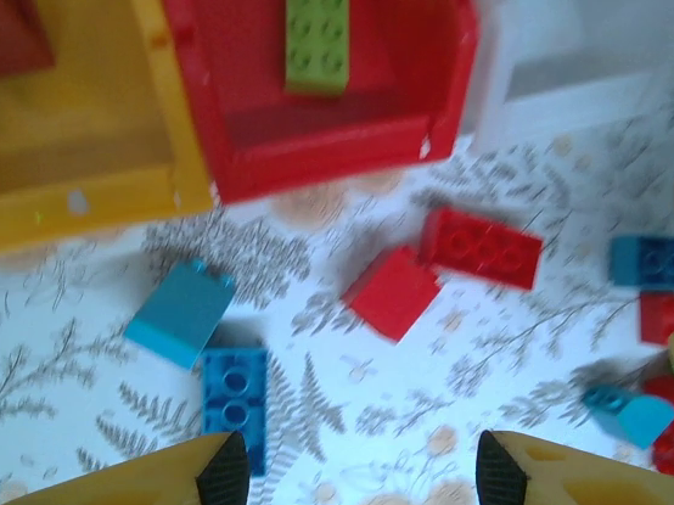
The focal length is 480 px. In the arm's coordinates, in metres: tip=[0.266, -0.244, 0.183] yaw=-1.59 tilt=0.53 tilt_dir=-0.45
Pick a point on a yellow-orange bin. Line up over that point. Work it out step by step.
Yellow-orange bin: at (79, 146)
Going straight down, the gripper lands at: (286, 352)
Error right in the picture: about -0.101 m
Error up in the picture: about 0.105 m
Picture right, in the arm's axes = (cos(yaw), sin(yaw)) = (cos(-1.59), sin(-1.59)) = (-0.019, -1.000)
Picture up, in the arm's axes = (-sin(yaw), cos(yaw)) = (1.000, -0.019)
Move = error right * picture right + error up * picture up = -0.101 * (-0.019, -1.000) + 0.105 * (1.000, -0.019) = (0.107, 0.099) m
New position = tip + move = (0.266, -0.244) + (0.107, 0.099) = (0.373, -0.145) m
Length of the move = sqrt(0.107^2 + 0.099^2) = 0.146 m
Lined up before the move (within 0.02 m)? 0.146 >= 0.02, so no
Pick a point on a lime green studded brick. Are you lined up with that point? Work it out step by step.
Lime green studded brick: at (318, 11)
Going straight down, the gripper lands at: (286, 352)
Error right in the picture: about 0.015 m
Error up in the picture: about 0.173 m
Picture right, in the arm's axes = (cos(yaw), sin(yaw)) = (cos(-1.59), sin(-1.59)) = (-0.019, -1.000)
Picture up, in the arm's axes = (-sin(yaw), cos(yaw)) = (1.000, -0.019)
Move = error right * picture right + error up * picture up = 0.015 * (-0.019, -1.000) + 0.173 * (1.000, -0.019) = (0.173, -0.018) m
New position = tip + move = (0.266, -0.244) + (0.173, -0.018) = (0.439, -0.262) m
Length of the move = sqrt(0.173^2 + (-0.018)^2) = 0.174 m
Lined up (within 0.02 m)? 0.174 >= 0.02, so no
